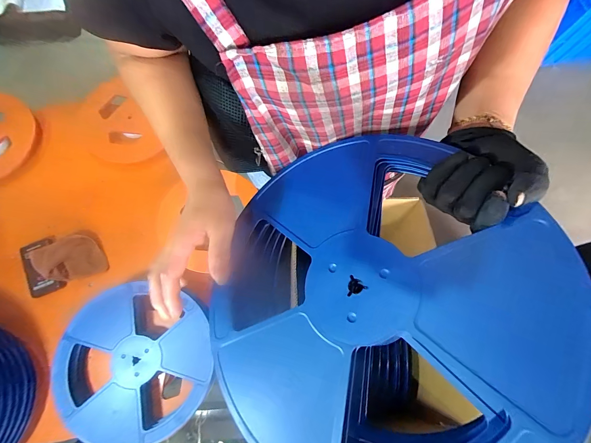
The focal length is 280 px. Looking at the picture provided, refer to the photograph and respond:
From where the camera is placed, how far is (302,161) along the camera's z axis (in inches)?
13.37

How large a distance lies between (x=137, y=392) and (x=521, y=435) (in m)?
0.657

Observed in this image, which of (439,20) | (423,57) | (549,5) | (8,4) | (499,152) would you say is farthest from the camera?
(8,4)

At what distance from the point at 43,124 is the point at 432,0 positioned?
40.46 inches

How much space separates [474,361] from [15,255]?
44.91 inches

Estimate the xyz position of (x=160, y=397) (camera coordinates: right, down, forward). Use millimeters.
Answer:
(-305, 397, 639)

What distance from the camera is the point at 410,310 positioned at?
230 millimetres

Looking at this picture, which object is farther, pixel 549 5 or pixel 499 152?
pixel 549 5

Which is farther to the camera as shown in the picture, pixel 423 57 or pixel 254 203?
pixel 254 203

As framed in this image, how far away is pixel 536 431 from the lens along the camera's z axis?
7.02 inches

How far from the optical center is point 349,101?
25.0cm

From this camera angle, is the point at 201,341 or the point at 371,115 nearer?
the point at 371,115

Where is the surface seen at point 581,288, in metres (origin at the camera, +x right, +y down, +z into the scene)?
(0.202, 0.047, 0.200)

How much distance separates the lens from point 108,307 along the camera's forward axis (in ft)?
2.069

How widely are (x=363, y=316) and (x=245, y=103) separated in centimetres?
21.8

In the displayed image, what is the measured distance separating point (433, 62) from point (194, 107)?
27.2cm

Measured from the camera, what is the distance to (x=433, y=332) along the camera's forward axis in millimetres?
220

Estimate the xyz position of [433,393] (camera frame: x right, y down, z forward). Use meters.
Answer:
(0.371, 0.463, 0.761)

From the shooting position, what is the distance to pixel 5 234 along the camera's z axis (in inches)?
31.37

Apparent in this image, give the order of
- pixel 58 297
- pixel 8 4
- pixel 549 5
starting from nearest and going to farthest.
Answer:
1. pixel 549 5
2. pixel 58 297
3. pixel 8 4

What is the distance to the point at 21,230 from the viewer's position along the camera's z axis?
0.833 metres

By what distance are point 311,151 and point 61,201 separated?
0.987 metres

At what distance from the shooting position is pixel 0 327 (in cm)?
73.2
